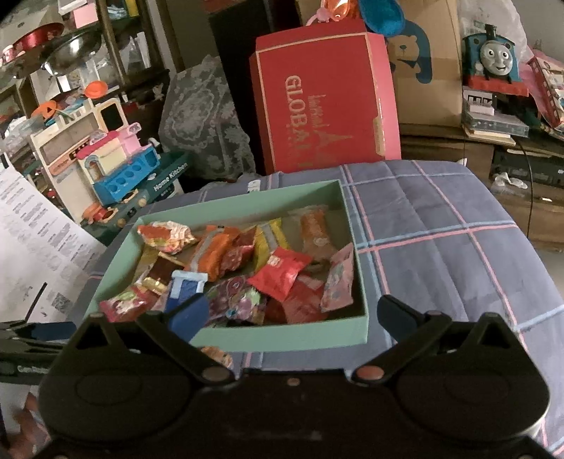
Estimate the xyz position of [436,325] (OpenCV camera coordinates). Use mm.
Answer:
(47, 30, 72)

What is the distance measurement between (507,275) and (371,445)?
0.352m

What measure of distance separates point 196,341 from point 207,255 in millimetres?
141

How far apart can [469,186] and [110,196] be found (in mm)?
1021

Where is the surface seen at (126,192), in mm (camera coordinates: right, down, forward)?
(-592, -145, 791)

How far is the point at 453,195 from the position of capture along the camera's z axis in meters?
0.398

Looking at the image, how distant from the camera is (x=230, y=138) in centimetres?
93.3

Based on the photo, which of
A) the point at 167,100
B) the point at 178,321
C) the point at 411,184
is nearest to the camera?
the point at 178,321

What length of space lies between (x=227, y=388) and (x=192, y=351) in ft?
0.061

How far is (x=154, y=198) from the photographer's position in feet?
2.782

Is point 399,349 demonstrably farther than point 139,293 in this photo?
No

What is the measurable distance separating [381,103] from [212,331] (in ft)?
1.854

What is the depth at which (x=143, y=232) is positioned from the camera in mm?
391

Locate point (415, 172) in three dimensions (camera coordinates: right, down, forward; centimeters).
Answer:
(24.6, -12.2, 47.4)

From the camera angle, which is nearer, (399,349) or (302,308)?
(399,349)

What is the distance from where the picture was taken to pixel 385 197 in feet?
1.407

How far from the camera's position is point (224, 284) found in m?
0.320

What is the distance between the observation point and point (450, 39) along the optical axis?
0.416 metres

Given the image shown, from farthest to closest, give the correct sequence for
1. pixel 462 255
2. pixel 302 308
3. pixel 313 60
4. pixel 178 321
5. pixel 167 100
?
1. pixel 167 100
2. pixel 313 60
3. pixel 462 255
4. pixel 302 308
5. pixel 178 321

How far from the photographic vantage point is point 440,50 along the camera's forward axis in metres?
0.447

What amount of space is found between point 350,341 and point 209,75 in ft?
3.642

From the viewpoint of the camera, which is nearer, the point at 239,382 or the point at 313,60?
the point at 239,382

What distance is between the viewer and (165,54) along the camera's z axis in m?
1.045
